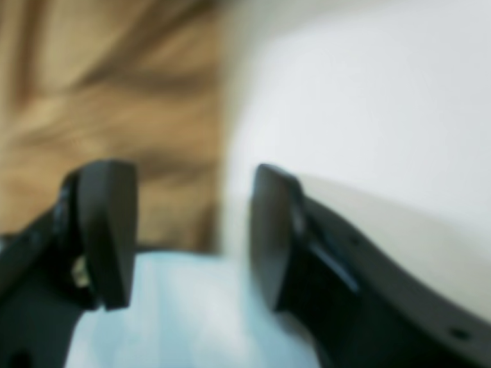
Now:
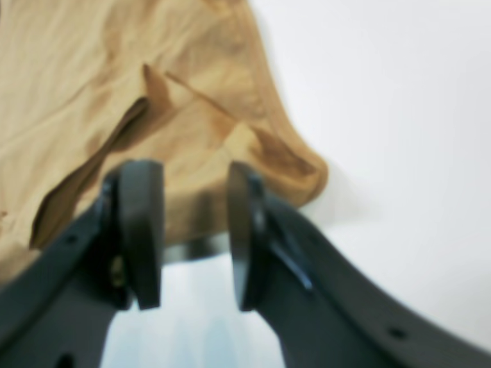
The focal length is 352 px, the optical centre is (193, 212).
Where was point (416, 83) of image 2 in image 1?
out of view
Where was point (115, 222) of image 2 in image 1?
on the gripper
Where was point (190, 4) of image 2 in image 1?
out of view
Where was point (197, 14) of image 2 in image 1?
out of view
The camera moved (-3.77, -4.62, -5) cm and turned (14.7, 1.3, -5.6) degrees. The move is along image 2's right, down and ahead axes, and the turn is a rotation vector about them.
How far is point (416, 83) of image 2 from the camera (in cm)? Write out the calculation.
In image 1: out of view, so can't triangulate
Estimated depth ~ 15.5 cm
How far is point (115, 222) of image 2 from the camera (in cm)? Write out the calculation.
In image 1: it moves with the camera, so can't triangulate
Estimated depth ~ 8.9 cm
